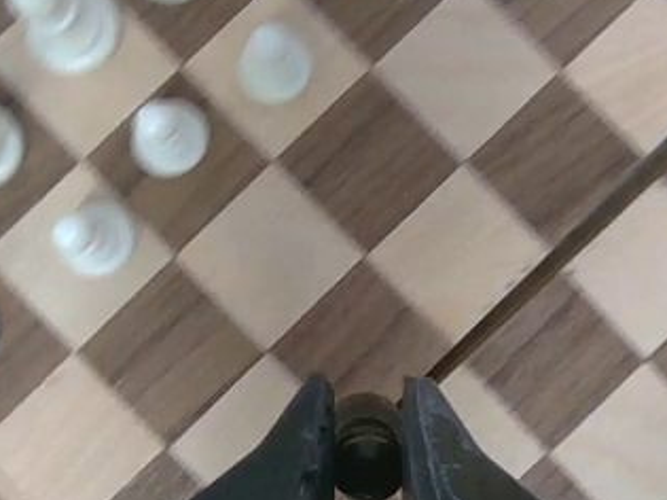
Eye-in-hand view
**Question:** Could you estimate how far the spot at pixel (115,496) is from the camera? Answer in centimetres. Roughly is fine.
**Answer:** Approx. 20 cm.

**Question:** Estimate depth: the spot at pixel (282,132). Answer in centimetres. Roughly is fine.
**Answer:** Approx. 21 cm.

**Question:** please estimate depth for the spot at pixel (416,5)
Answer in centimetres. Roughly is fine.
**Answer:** Approx. 21 cm.

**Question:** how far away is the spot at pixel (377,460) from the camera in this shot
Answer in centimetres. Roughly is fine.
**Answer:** Approx. 13 cm.

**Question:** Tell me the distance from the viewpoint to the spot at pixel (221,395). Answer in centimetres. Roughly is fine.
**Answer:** Approx. 20 cm.

